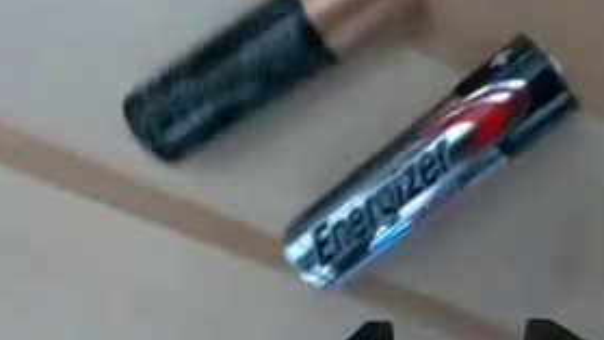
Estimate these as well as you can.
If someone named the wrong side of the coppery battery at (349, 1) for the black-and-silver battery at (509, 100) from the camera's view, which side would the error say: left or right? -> Left
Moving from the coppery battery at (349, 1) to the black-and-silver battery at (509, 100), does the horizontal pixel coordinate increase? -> Yes
